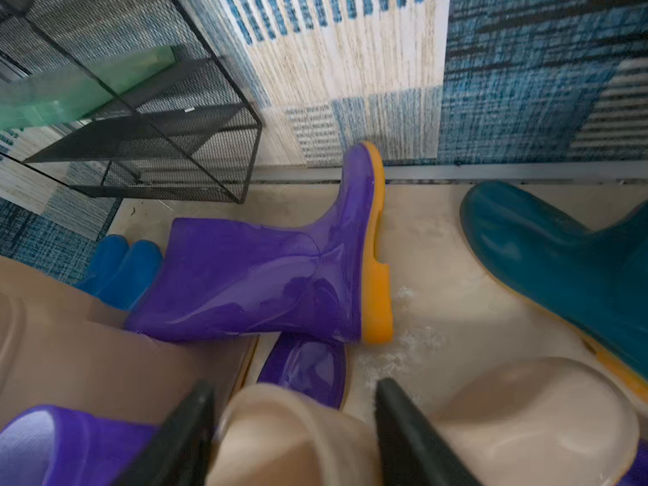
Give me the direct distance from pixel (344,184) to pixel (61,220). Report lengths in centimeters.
57.5
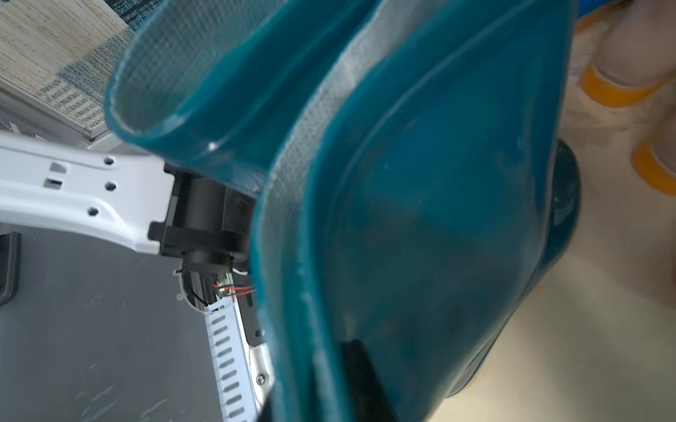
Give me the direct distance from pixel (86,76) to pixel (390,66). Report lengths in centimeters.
56.0
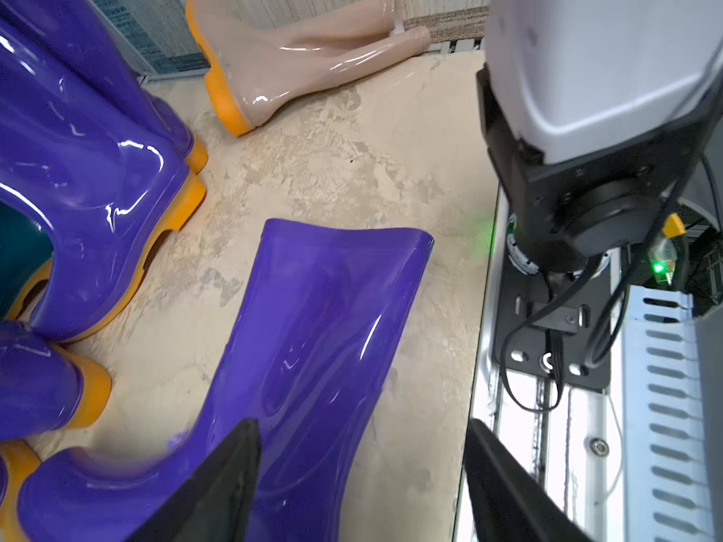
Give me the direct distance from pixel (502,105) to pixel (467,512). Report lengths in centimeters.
22.5
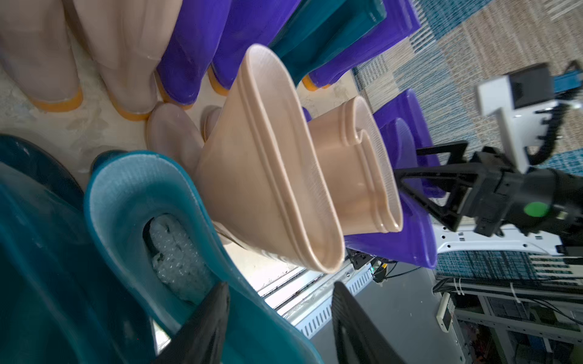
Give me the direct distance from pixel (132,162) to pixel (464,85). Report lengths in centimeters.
83.6
